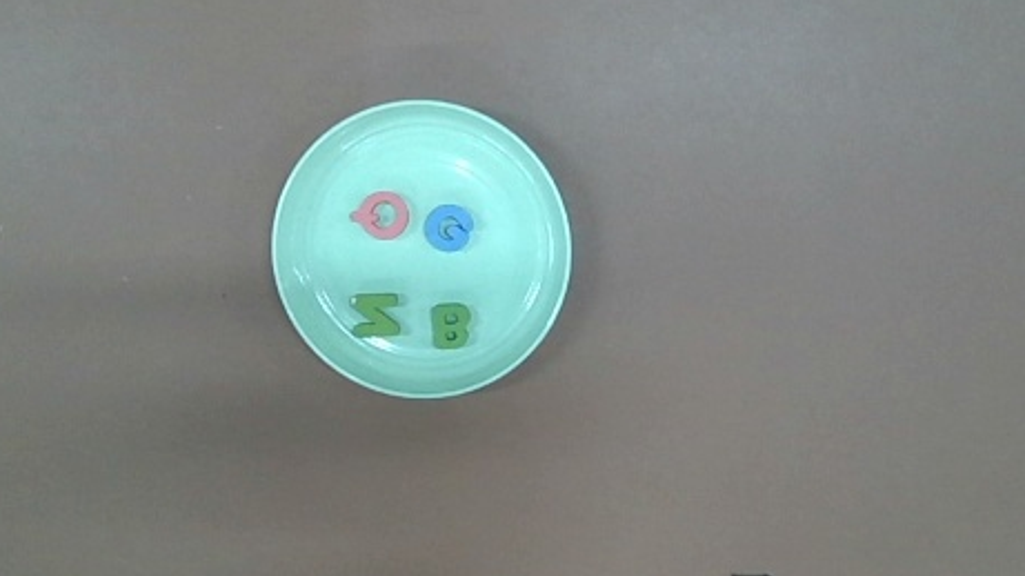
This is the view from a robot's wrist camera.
In the real world, how wide is the green plate, in m?

0.198

